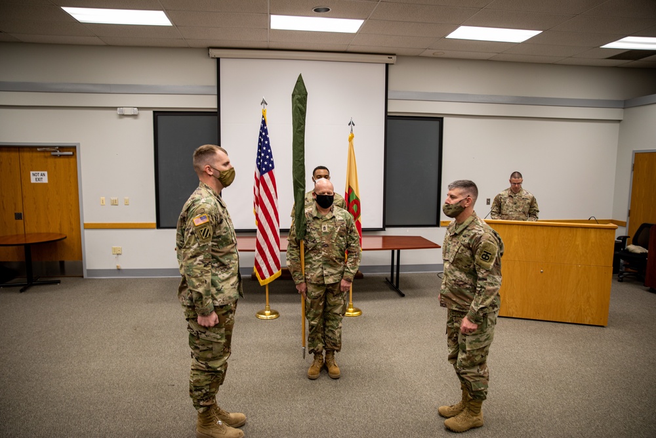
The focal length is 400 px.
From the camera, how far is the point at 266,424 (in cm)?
255

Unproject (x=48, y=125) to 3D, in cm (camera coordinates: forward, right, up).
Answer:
(563, -396, 132)

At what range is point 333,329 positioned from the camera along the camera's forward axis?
3.11 m

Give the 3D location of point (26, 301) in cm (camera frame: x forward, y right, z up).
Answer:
(488, -369, -100)

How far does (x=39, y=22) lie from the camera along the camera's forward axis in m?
4.67

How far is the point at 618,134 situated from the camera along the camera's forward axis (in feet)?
22.1

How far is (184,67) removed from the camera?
569cm

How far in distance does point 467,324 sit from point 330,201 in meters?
1.30

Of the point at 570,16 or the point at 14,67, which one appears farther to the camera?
the point at 14,67

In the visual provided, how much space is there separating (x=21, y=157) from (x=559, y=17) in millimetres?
7246

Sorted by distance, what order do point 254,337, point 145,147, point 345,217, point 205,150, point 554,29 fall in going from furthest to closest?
1. point 145,147
2. point 554,29
3. point 254,337
4. point 345,217
5. point 205,150

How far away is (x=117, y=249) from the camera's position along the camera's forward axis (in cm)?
588

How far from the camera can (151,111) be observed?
575 centimetres

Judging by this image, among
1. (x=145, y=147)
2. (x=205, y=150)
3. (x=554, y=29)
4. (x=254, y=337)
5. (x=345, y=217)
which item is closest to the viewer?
(x=205, y=150)

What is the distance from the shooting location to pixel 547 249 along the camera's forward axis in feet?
14.1

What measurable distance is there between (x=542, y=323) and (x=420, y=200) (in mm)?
2647

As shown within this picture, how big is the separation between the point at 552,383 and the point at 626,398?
466 millimetres

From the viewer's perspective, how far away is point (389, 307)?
4.80 m

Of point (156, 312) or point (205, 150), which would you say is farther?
point (156, 312)

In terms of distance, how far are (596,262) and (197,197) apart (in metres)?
4.06

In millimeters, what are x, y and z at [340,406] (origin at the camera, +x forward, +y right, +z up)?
(2746, 84, -1294)

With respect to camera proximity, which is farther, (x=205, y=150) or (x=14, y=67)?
(x=14, y=67)

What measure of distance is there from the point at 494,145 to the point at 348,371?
4.73 meters
